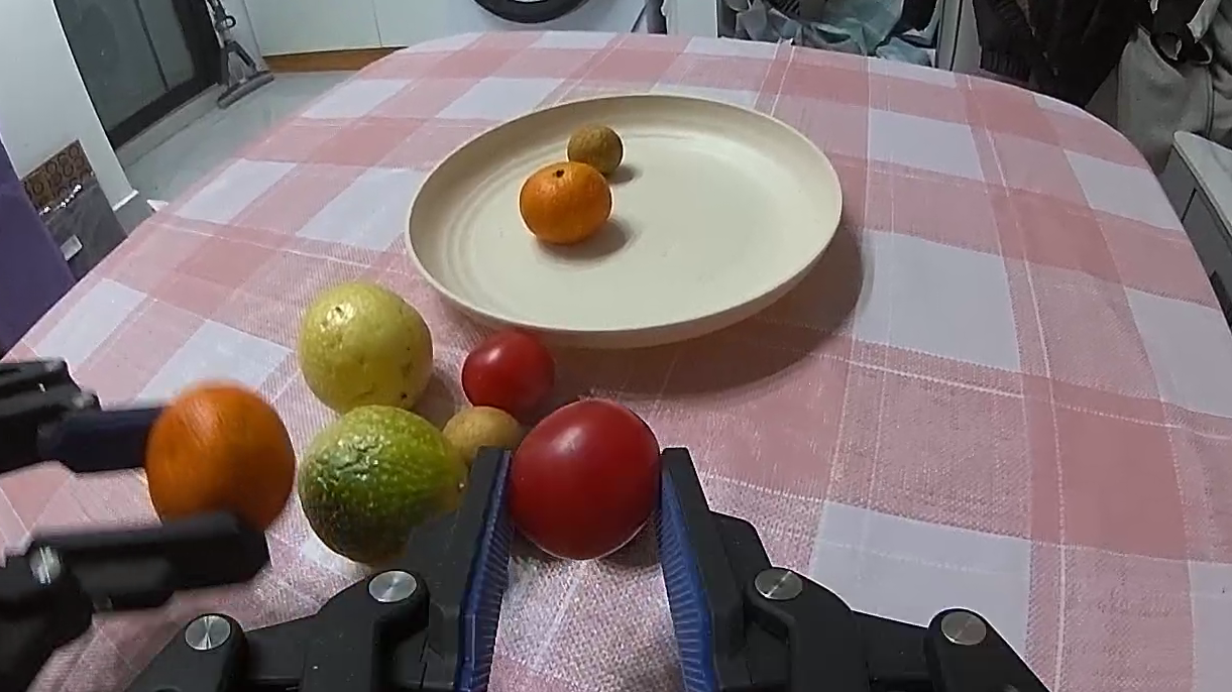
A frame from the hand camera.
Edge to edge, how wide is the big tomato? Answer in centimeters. Around 2.7 centimetres
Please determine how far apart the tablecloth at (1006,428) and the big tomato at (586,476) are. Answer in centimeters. Around 16.5 centimetres
